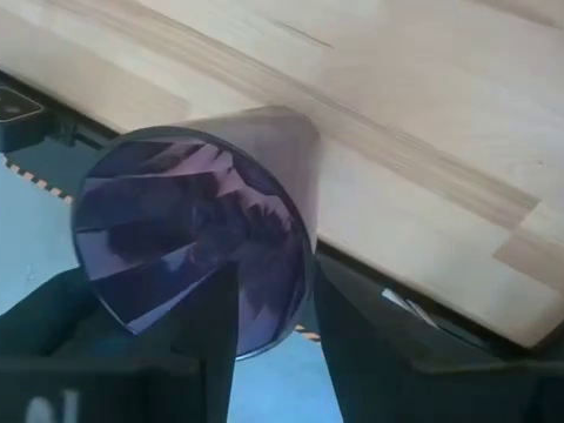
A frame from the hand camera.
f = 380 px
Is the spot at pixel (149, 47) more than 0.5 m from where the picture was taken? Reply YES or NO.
NO.

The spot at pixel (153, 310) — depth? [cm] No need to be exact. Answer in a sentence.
From the viewpoint of this photo, the spot at pixel (153, 310) is 13 cm away.

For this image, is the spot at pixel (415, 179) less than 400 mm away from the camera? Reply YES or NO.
YES.

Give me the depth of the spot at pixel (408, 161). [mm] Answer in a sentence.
The spot at pixel (408, 161) is at a depth of 252 mm.

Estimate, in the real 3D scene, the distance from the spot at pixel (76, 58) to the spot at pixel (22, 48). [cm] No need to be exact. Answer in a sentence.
The segment joining the spot at pixel (76, 58) and the spot at pixel (22, 48) has a length of 5 cm.

